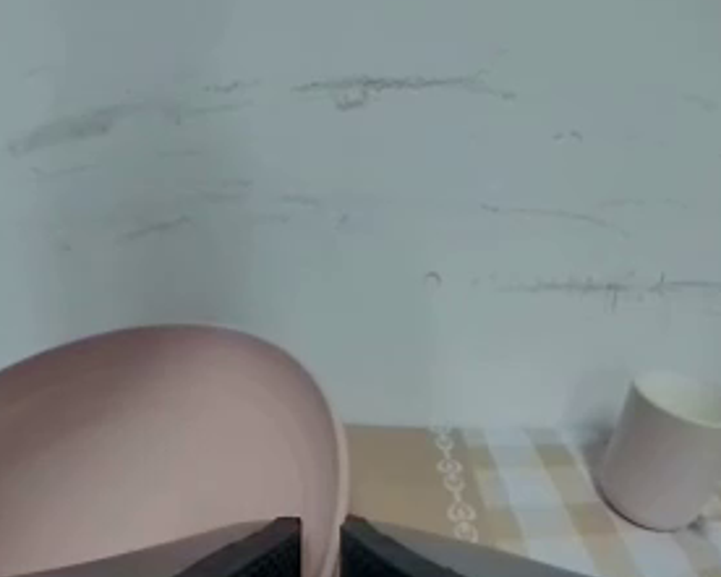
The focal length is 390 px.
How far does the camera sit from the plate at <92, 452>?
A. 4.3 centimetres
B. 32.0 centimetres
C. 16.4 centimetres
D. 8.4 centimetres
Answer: C.
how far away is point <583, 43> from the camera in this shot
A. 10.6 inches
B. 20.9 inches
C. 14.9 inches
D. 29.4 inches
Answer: A.
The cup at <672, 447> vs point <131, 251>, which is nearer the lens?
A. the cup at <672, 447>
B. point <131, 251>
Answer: A.
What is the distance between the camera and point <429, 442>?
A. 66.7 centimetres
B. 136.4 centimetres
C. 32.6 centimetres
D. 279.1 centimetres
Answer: C.
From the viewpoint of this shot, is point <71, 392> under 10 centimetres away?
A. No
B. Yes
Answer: A.
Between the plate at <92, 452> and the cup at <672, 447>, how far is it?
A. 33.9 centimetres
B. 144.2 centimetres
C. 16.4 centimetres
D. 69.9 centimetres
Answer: A.
